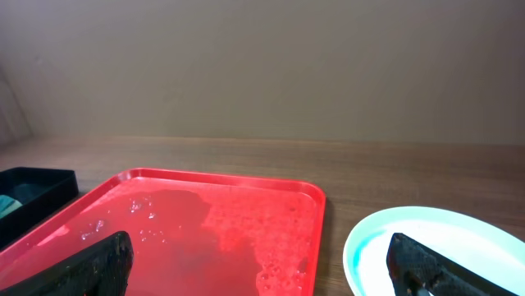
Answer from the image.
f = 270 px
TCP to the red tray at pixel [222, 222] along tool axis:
23.4cm
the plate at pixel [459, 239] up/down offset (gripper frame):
15.9cm down
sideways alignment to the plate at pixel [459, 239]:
23.6cm right
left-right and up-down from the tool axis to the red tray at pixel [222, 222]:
5.6cm left, 18.9cm down
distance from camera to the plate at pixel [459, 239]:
31.3cm
